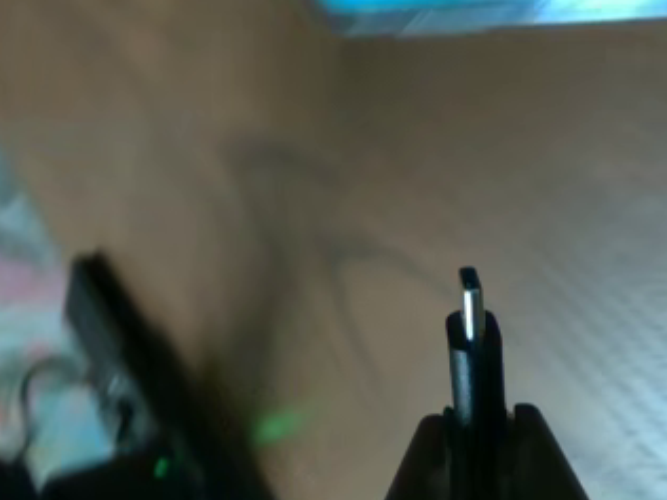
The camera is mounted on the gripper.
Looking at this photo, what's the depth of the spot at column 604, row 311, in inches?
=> Somewhere near 8.7 inches.
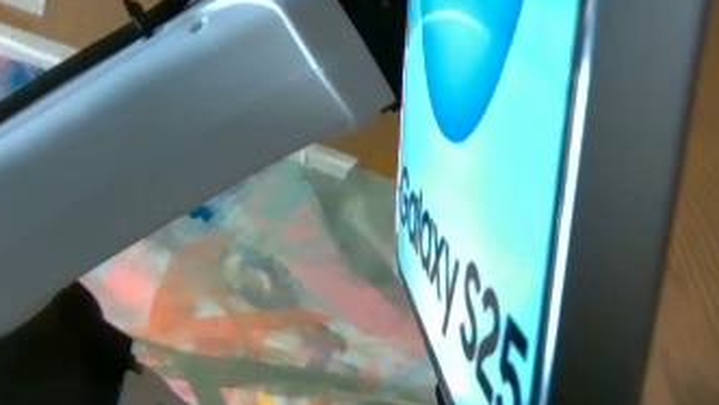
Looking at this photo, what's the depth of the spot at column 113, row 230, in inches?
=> Somewhere near 10.5 inches.
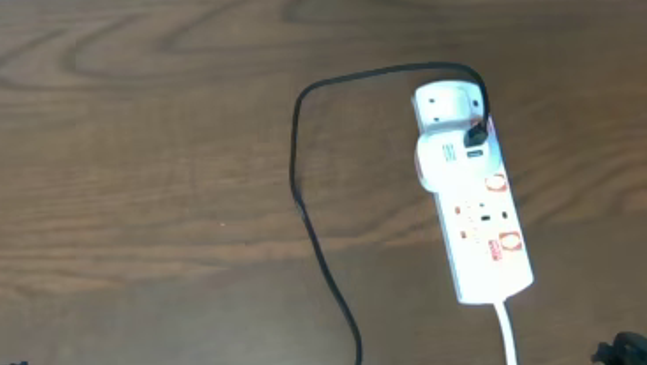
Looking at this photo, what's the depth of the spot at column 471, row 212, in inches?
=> Somewhere near 20.1 inches.
